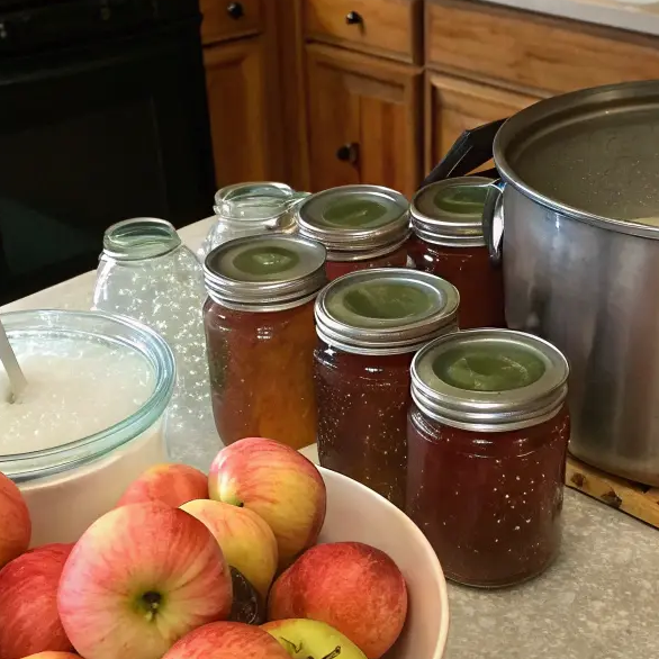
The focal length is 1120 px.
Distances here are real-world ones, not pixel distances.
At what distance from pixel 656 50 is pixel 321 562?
1.55 m

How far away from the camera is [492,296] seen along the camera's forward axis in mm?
904

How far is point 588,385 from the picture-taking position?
0.76m

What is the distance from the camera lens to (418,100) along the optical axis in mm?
2439

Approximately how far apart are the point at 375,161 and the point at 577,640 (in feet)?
6.83

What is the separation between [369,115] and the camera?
2.59 m

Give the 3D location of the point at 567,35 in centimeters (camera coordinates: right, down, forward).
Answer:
(44, -54, 205)

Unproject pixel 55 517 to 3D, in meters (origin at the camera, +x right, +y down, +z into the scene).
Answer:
(-0.17, 0.12, 0.69)

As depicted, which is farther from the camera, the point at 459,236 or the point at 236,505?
the point at 459,236

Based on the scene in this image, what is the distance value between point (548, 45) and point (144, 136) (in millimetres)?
938

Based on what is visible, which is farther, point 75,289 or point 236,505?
point 75,289

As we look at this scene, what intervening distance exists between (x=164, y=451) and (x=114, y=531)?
24 centimetres

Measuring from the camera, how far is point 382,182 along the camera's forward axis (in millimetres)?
2655

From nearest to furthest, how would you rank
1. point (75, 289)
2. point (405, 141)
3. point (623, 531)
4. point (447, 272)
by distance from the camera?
point (623, 531) → point (447, 272) → point (75, 289) → point (405, 141)

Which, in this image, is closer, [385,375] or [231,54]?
[385,375]

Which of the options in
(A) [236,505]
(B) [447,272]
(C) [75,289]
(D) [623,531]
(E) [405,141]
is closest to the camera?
(A) [236,505]

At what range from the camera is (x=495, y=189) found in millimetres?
813

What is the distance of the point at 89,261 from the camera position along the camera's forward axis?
254 centimetres

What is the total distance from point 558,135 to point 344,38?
1.71m

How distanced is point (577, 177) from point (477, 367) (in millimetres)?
332

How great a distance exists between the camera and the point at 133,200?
2.57 meters

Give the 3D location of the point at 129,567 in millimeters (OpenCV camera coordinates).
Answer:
(-92, 109, 517)

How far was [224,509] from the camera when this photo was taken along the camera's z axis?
2.01 ft
